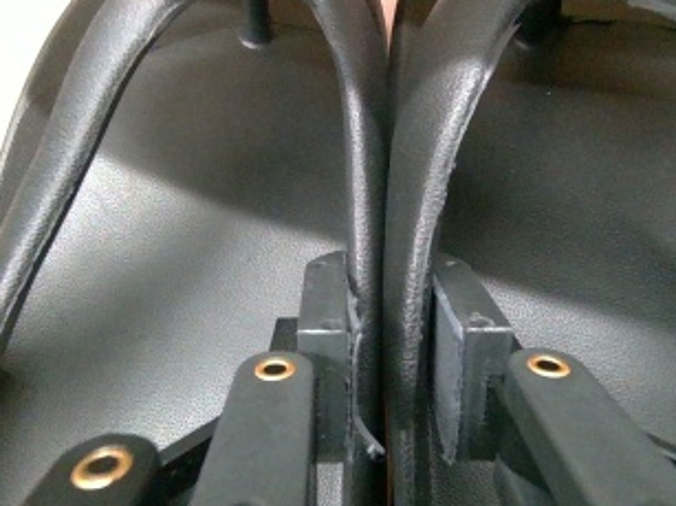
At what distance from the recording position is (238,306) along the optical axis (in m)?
0.142

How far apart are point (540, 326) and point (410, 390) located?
0.166 feet

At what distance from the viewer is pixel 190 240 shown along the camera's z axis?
161 mm

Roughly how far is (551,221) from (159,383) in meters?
0.120

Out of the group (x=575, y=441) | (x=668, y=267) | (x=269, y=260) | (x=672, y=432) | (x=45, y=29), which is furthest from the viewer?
(x=45, y=29)

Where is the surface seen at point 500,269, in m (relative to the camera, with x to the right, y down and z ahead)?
(0.044, 0.004, 0.128)

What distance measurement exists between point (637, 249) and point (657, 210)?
0.015 metres

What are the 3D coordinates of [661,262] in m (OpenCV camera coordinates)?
(0.084, 0.003, 0.121)

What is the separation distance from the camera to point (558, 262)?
0.127 m

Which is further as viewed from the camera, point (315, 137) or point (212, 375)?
point (315, 137)

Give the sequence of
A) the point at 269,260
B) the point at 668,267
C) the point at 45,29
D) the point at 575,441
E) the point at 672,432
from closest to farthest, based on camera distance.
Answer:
the point at 575,441 → the point at 672,432 → the point at 668,267 → the point at 269,260 → the point at 45,29

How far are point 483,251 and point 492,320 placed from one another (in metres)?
0.063

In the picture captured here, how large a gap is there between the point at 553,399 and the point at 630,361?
6.3 cm

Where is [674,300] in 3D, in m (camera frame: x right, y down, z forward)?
(0.083, 0.012, 0.115)

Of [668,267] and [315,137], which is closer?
[668,267]

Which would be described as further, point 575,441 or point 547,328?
point 547,328

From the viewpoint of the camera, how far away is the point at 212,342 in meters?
0.138

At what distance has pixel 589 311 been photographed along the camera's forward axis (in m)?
0.118

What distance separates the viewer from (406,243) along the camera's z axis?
8.6 centimetres

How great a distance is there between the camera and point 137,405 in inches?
5.25

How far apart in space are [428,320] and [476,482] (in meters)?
0.042

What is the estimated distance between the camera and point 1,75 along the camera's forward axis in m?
0.302

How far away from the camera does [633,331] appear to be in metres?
0.113
